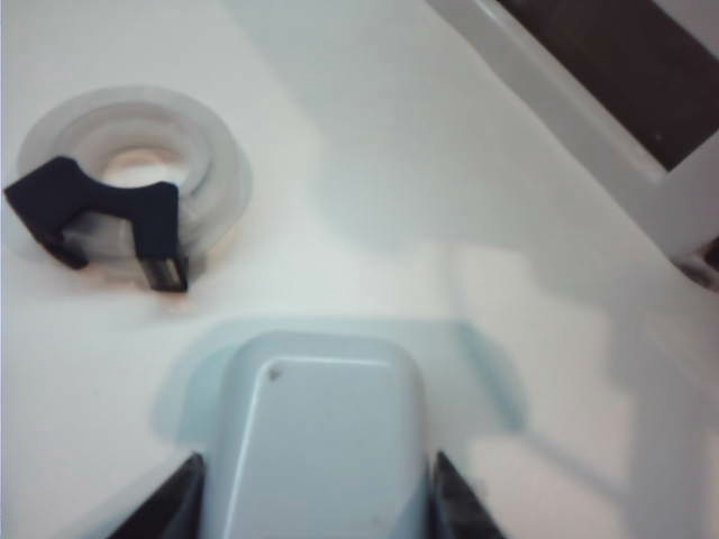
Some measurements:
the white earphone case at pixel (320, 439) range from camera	9.3 cm
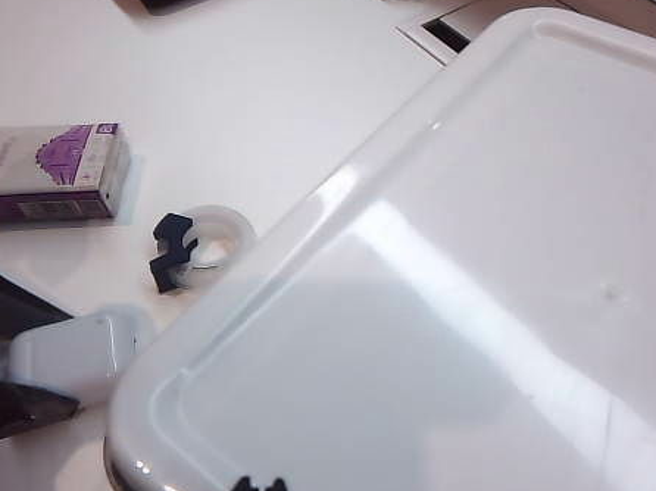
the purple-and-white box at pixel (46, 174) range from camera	35.7 cm
